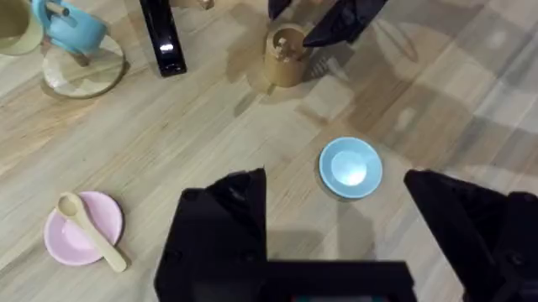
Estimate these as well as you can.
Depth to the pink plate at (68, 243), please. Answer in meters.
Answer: 0.329
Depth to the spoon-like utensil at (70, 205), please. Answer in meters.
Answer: 0.333
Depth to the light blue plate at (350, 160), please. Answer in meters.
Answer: 0.389
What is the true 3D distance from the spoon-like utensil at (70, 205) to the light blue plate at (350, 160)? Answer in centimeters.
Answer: 32.9
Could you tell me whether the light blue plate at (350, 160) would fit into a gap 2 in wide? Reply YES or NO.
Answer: NO.
